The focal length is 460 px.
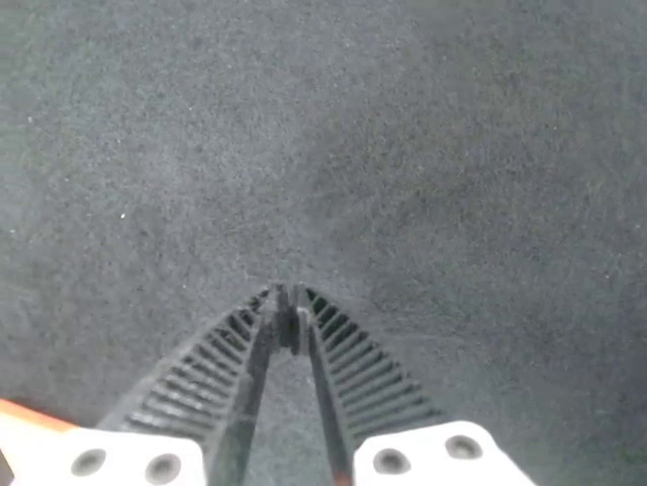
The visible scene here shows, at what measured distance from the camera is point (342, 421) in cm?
8.3

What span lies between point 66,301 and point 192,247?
0.050 m

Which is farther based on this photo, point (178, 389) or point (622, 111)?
point (622, 111)

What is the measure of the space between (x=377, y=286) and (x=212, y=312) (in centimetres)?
5.6

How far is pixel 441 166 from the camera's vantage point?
0.146 meters

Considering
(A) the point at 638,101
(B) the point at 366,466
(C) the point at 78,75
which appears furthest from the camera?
(C) the point at 78,75

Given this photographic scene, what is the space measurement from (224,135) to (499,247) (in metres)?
0.097

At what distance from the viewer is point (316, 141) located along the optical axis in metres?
0.151

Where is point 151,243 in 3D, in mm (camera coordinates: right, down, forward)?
(-57, 3, 158)

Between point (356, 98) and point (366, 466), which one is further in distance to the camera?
point (356, 98)

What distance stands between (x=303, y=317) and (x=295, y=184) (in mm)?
51

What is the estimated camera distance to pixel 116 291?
0.160m

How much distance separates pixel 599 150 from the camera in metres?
0.142

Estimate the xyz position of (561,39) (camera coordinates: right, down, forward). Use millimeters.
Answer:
(75, -60, 142)

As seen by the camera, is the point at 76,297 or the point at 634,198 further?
the point at 76,297

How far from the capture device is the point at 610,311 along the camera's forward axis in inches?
5.61

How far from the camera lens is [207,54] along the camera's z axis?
0.154 m

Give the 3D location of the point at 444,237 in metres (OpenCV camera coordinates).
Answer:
(0.041, 0.000, 0.147)

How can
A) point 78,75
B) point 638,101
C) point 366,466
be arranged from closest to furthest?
point 366,466, point 638,101, point 78,75

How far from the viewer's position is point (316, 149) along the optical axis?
151 mm

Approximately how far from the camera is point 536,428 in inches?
5.75

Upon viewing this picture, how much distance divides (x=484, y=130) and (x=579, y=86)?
0.031m

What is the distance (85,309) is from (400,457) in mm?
129
